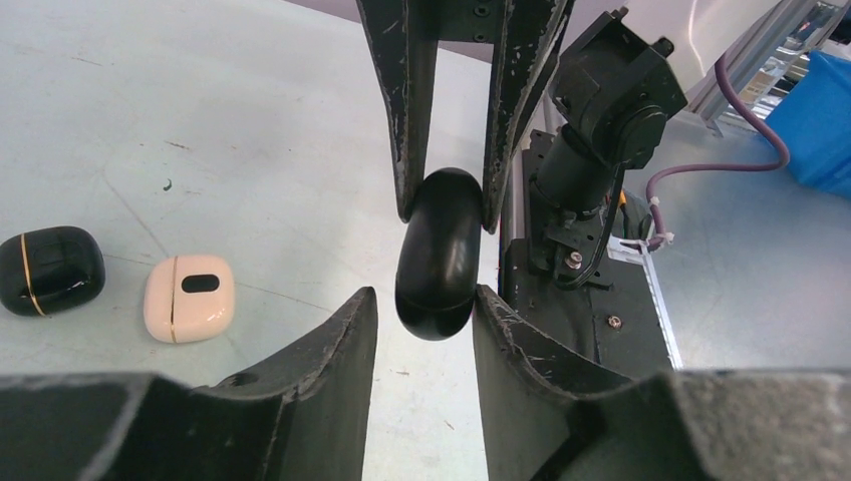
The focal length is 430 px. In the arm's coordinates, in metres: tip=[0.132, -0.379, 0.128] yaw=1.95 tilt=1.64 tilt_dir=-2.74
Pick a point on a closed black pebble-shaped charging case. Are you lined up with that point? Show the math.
Closed black pebble-shaped charging case: pixel (439, 252)
Going straight down, the gripper lands at: (421, 292)
Error right in the picture ≈ 0.000 m
Error up in the picture ≈ -0.005 m, ignoring height (the point only appears above the landing spot because of the viewpoint)
Picture right, in the arm's axes = (cos(yaw), sin(yaw)) = (cos(1.95), sin(1.95)) = (-0.370, 0.929)
Picture up, in the arm's axes = (-sin(yaw), cos(yaw)) = (-0.929, -0.370)
Move = error right × picture right + error up × picture up = 0.000 × (-0.370, 0.929) + (-0.005) × (-0.929, -0.370) = (0.005, 0.002) m
Goal = tip + move = (0.132, -0.379) + (0.005, 0.002) = (0.137, -0.377) m
Distance to move = √(0.005² + 0.002²) = 0.005 m
Lined up (within 0.02 m)? 0.005 < 0.02, so yes
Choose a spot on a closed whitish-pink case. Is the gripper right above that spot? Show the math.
Closed whitish-pink case: pixel (189, 297)
Going straight down, the gripper lands at: (421, 292)
Error right in the picture ≈ -0.108 m
Error up in the picture ≈ 0.048 m
Picture right, in the arm's axes = (cos(yaw), sin(yaw)) = (cos(1.95), sin(1.95)) = (-0.370, 0.929)
Picture up, in the arm's axes = (-sin(yaw), cos(yaw)) = (-0.929, -0.370)
Move = error right × picture right + error up × picture up = -0.108 × (-0.370, 0.929) + 0.048 × (-0.929, -0.370) = (-0.005, -0.118) m
Goal = tip + move = (0.132, -0.379) + (-0.005, -0.118) = (0.127, -0.497) m
Distance to move = √((-0.005)² + (-0.118)²) = 0.118 m
Lined up (within 0.02 m)? 0.118 ≥ 0.02, so no
